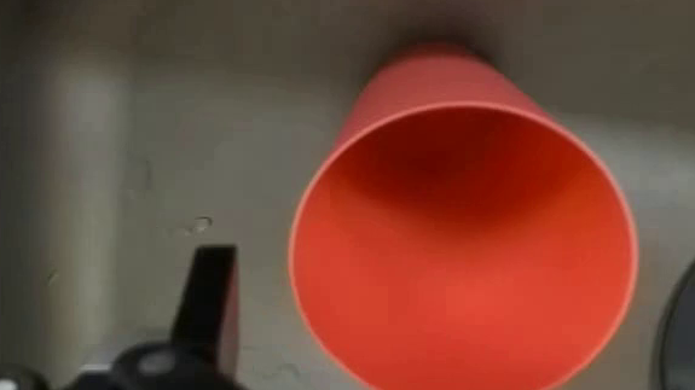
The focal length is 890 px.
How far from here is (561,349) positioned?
247 millimetres

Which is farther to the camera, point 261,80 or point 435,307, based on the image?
point 261,80

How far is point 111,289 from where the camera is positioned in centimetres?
40.8

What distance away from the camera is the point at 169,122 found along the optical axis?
15.07 inches

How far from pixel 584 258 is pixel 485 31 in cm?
13.7

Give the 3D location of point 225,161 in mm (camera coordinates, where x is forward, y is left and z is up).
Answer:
(389, 54, 15)

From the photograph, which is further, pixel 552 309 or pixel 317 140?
pixel 317 140

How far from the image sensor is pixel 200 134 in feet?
1.26

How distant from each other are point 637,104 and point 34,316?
278 mm

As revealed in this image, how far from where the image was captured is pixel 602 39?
362 millimetres

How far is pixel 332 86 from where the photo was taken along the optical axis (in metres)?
0.38

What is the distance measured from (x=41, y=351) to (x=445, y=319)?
0.21m

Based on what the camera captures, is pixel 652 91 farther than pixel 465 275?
Yes

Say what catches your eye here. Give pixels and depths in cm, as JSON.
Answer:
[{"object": "tapering cup", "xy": [463, 251], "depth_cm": 31.3}]

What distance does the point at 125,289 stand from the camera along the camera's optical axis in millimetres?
409

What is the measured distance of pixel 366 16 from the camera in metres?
0.36

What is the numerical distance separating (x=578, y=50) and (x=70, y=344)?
0.865 ft

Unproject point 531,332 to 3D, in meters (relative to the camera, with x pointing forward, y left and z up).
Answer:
(0.261, -0.053, -0.040)
